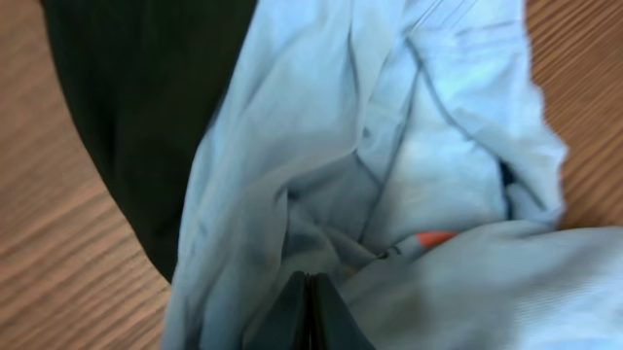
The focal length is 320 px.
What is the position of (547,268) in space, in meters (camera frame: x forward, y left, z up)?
(0.123, -0.094, -0.037)

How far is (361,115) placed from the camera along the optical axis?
0.515ft

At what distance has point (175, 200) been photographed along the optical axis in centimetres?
13.3

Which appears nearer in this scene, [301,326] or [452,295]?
[301,326]

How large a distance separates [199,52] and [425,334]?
0.147 metres

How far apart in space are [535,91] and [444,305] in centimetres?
14.7

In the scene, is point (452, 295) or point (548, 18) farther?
point (548, 18)

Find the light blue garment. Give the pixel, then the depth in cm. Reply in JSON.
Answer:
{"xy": [438, 165], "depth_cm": 16.9}

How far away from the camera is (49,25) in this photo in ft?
0.453

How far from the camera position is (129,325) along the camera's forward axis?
6.26 inches

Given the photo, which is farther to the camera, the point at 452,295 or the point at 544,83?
the point at 544,83

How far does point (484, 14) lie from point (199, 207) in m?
0.191

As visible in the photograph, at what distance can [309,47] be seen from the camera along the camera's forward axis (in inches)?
6.09

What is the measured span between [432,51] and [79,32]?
0.175m

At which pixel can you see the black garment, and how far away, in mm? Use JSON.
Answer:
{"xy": [127, 117], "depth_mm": 135}

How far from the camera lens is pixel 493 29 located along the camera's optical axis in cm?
18.3

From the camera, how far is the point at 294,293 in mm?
77

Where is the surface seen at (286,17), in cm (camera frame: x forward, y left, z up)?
(15.6, 1.1, 7.7)

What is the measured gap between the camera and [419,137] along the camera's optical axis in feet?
0.559
